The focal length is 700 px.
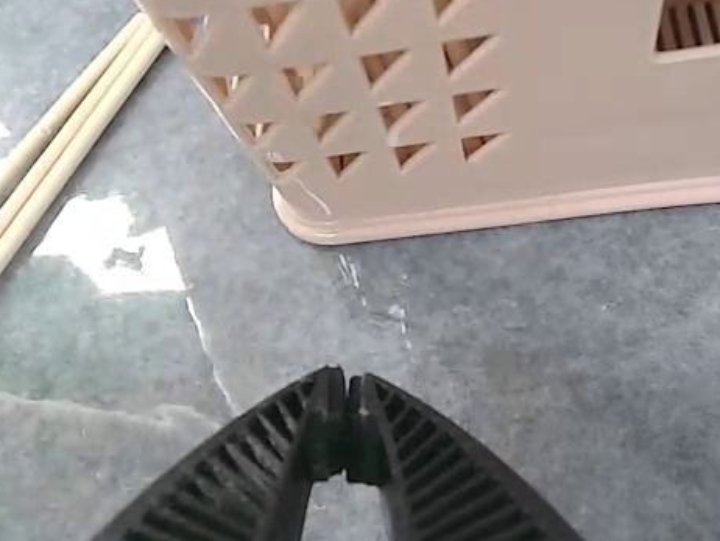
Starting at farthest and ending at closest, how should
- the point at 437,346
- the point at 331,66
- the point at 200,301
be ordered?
the point at 200,301 > the point at 437,346 > the point at 331,66

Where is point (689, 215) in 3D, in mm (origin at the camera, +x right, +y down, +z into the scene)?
(85, -14, 177)

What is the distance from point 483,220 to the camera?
186mm

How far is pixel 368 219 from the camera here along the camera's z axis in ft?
0.625

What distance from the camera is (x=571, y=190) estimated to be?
0.177 metres

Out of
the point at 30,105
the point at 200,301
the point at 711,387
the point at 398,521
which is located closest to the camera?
the point at 398,521

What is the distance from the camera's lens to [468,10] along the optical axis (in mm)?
120

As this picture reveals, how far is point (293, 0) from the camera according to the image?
11.9cm

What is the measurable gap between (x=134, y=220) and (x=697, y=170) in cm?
16.0

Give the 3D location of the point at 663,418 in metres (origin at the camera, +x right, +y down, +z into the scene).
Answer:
(0.070, 0.034, 0.158)

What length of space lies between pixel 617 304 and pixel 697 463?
4.1cm

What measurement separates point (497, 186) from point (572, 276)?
0.031 m

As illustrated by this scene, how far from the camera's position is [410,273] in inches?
7.46

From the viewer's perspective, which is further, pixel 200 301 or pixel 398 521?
pixel 200 301

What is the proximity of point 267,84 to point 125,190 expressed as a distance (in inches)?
4.09

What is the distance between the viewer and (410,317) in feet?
0.604

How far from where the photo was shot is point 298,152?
0.526ft

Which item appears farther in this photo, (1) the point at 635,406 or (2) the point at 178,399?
(2) the point at 178,399

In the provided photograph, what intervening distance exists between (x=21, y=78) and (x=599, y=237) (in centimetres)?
20.8

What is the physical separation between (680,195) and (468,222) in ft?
0.177

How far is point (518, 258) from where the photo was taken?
18.4cm

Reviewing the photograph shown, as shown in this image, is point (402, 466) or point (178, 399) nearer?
point (402, 466)

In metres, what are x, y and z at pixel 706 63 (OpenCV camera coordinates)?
(0.067, -0.040, 0.133)
